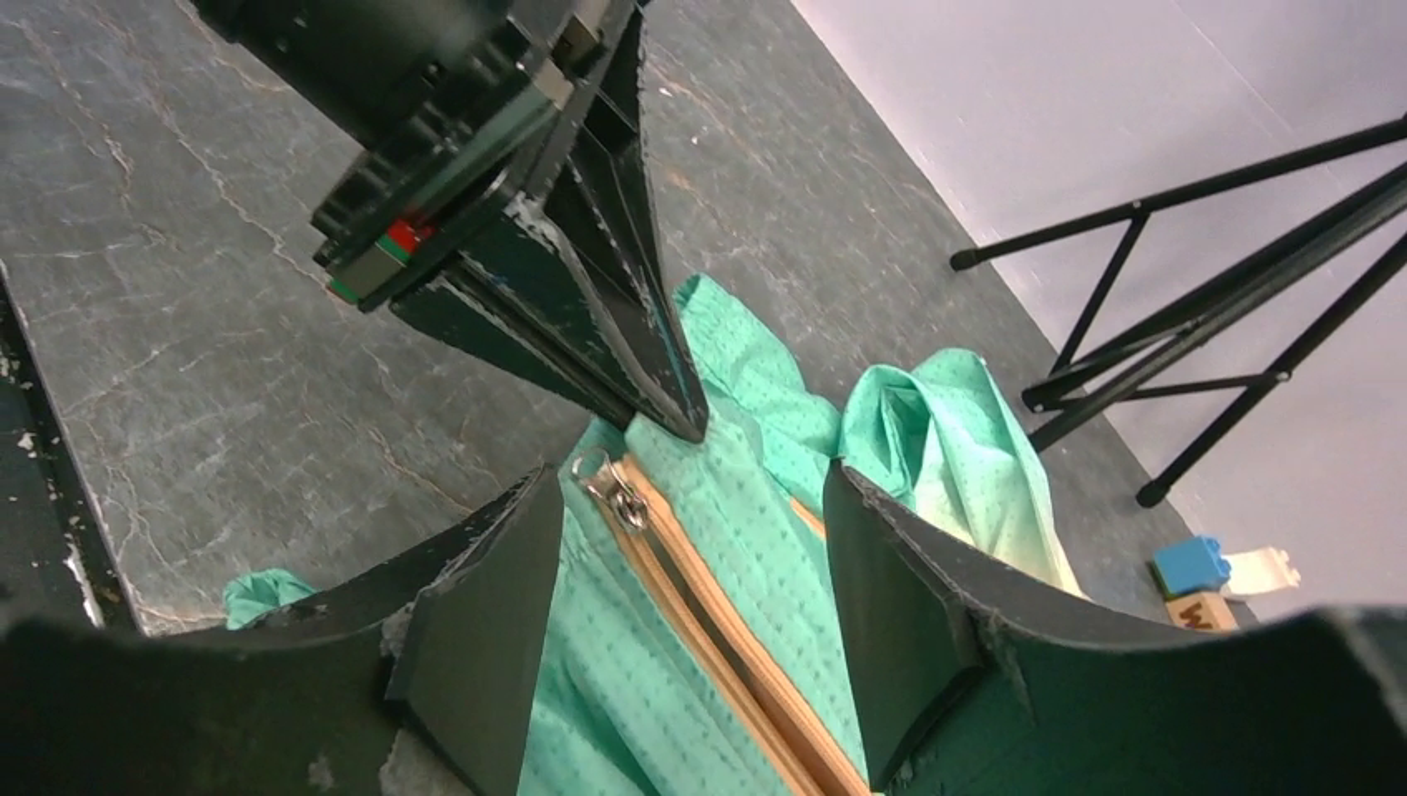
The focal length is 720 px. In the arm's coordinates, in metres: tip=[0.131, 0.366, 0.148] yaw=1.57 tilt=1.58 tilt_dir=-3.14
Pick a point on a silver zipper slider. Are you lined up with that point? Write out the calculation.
Silver zipper slider: pixel (624, 491)
Going straight down, the gripper lands at: (472, 671)
Offset right in the picture ≈ 0.003 m
Offset up in the picture ≈ 0.018 m
Picture right, in the arm's axes = (cos(yaw), sin(yaw)) = (cos(1.57), sin(1.57)) = (0.001, 1.000)
Picture up, in the arm's axes = (-sin(yaw), cos(yaw)) = (-1.000, 0.001)
Move = offset right × picture right + offset up × picture up = 0.003 × (0.001, 1.000) + 0.018 × (-1.000, 0.001) = (-0.018, 0.003) m
Target = tip + move = (0.131, 0.366) + (-0.018, 0.003) = (0.113, 0.369) m
Length of the move = √((-0.018)² + 0.003²) = 0.018 m
Lined up (within 0.02 m)? 0.018 < 0.02, so yes
